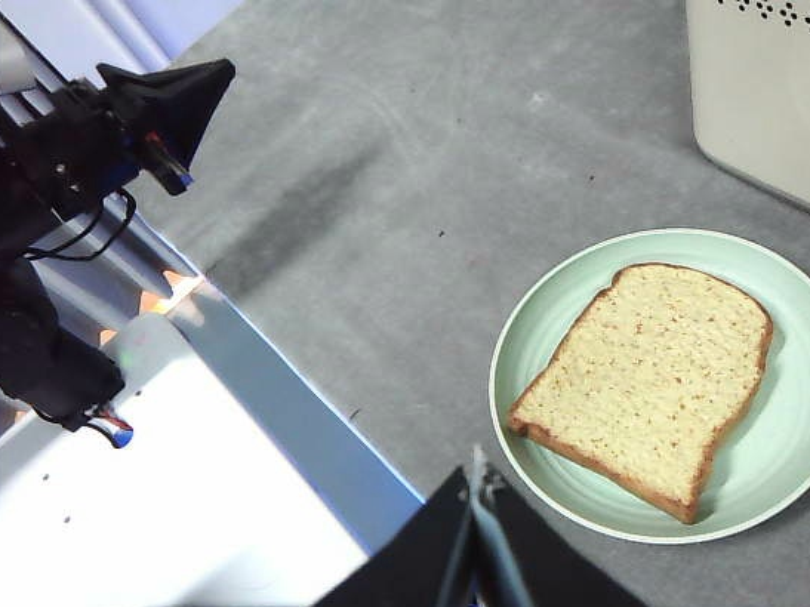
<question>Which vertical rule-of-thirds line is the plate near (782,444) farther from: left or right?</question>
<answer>Left</answer>
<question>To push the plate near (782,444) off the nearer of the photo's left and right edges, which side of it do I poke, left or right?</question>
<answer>Left</answer>
